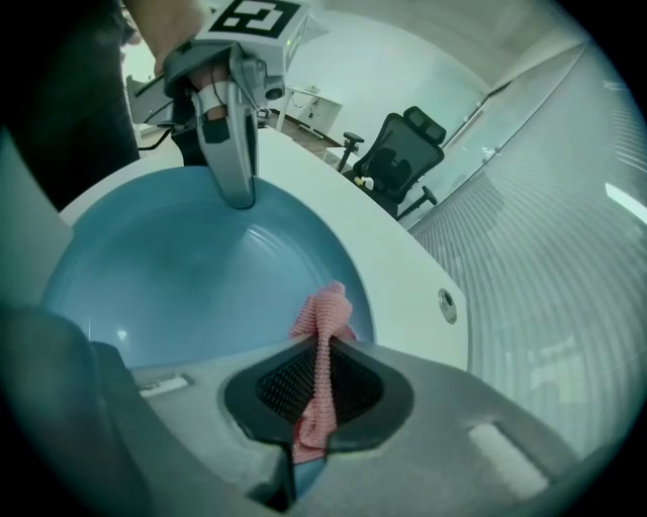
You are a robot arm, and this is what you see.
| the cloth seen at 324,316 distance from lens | 109 mm. |
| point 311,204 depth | 192 mm. |
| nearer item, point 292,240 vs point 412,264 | Point 292,240. |
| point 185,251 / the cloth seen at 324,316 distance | 129 mm. |
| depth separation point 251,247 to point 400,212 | 969 mm. |
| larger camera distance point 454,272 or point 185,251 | Point 454,272. |
